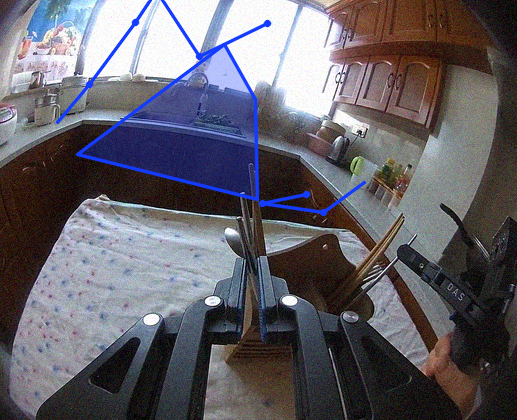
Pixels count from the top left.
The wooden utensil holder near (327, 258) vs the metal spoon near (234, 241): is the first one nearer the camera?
nope
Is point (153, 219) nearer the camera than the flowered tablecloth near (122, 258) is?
nope
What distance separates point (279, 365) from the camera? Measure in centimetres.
Estimated at 21.5 centimeters.
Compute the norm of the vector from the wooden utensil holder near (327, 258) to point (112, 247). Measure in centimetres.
They're about 34.5 centimeters apart.
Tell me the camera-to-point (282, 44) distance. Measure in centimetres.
132.5 centimeters.
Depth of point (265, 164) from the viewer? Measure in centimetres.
Roughly 117.6 centimeters.
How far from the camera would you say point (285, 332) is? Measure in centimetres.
6.2 centimeters.
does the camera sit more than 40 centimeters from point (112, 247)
nope
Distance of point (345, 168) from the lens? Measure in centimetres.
Somewhere near 133.3 centimeters.
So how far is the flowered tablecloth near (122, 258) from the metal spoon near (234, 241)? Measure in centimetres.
roughly 24.6 centimeters
